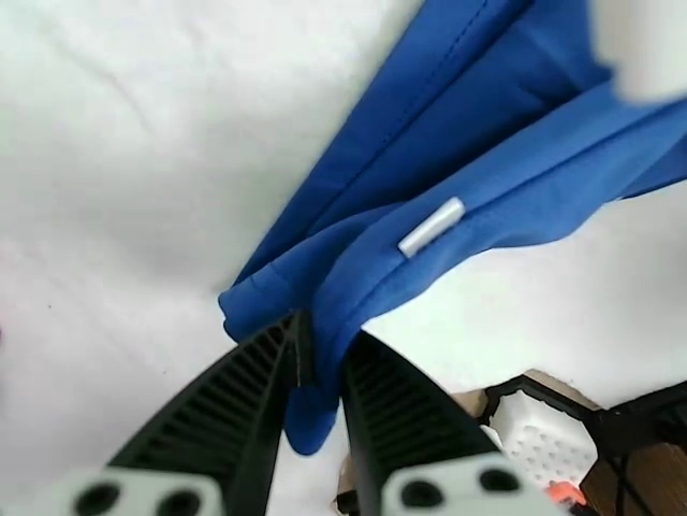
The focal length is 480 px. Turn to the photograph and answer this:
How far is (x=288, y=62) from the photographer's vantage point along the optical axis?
134 mm

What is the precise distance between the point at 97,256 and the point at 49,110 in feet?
0.160

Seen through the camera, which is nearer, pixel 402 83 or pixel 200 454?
pixel 200 454

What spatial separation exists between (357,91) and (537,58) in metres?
0.049

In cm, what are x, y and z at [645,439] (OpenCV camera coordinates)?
(15.8, 9.4, 25.3)

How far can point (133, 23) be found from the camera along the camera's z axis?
0.125 meters

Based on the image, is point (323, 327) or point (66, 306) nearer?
point (323, 327)

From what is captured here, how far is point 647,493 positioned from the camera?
24.9 cm

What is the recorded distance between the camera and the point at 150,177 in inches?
5.86

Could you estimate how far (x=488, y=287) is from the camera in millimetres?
186

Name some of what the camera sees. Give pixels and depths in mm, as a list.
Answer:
- blue fabric shirt (483, 141): 142 mm

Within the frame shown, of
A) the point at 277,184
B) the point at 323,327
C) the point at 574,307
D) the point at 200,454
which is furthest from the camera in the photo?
the point at 574,307

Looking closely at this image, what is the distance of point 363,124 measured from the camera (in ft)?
0.469

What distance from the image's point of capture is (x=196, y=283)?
0.172 metres

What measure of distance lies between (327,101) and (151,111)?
0.164 ft

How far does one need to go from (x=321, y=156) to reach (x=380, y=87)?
0.027m

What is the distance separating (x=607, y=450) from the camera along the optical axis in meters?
0.255

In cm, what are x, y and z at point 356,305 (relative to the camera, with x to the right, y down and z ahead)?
(0.4, 1.2, 12.3)
